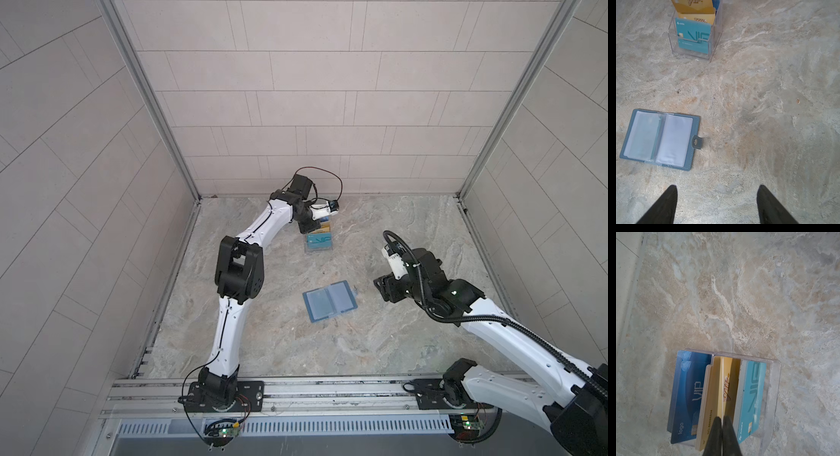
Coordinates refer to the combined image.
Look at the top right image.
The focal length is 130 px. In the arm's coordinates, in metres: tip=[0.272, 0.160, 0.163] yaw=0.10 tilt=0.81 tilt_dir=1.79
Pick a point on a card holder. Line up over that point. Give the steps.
Card holder: pixel (660, 138)
Spot straight below the gripper: (723, 177)
Gap right in the image ≈ -0.127 m
Gap up in the image ≈ 0.071 m
Image right, in the arm's axes = (cos(yaw), sin(yaw)) = (cos(0.10), sin(0.10)) = (0.995, 0.100)
Image up, in the arm's axes = (-sin(yaw), cos(yaw)) = (-0.100, 0.995)
Move = gap right × image right + gap up × image up = -0.127 × (0.995, 0.100) + 0.071 × (-0.100, 0.995) = (-0.133, 0.058) m
New position = tip + move = (0.272, 0.160) + (-0.133, 0.058) = (0.139, 0.218) m
Length of the move = √((-0.133)² + 0.058²) = 0.145 m
Lined up before the move (within 0.02 m)? 0.145 ≥ 0.02, so no
